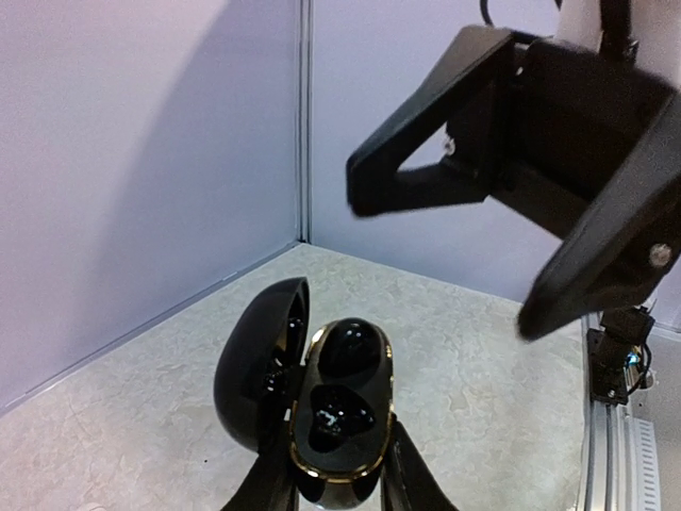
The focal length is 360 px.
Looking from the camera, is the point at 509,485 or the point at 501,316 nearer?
the point at 509,485

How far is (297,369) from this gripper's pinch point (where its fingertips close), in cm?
2.5

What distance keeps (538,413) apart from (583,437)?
0.253 feet

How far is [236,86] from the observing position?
26.72 inches

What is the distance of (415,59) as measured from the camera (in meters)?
0.69

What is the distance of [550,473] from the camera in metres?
0.33

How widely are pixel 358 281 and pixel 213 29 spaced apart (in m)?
0.60

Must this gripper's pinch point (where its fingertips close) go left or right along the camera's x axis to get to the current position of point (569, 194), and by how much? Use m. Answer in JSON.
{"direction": "right", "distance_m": 0.080}

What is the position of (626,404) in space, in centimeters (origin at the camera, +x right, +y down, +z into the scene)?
(44.8, 23.8, 40.3)

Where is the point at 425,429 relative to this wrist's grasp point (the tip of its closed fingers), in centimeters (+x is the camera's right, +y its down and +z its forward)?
(11.2, 17.6, 32.3)

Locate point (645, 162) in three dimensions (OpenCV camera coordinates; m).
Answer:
(0.065, -0.018, 0.055)

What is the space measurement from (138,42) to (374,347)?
616 mm

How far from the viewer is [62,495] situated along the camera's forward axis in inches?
10.63

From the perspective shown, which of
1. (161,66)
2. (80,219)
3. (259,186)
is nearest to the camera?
(80,219)

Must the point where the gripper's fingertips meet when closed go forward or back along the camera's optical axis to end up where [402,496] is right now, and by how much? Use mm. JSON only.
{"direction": "back", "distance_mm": 32}

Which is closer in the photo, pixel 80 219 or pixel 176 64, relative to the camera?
pixel 80 219

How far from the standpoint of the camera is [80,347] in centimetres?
49.8

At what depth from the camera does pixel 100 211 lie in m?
0.49

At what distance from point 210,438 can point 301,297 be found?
39.6 centimetres

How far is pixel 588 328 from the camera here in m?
0.59

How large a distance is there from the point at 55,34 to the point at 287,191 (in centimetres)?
65.5

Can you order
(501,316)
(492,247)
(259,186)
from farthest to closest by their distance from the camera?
(259,186), (492,247), (501,316)

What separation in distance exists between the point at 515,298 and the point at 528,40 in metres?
0.75

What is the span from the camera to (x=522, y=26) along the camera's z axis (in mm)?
552

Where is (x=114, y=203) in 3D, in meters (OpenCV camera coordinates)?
(-0.365, -0.076, 0.515)

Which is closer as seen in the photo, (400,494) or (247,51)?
(400,494)

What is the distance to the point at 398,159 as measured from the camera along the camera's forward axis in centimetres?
8.8
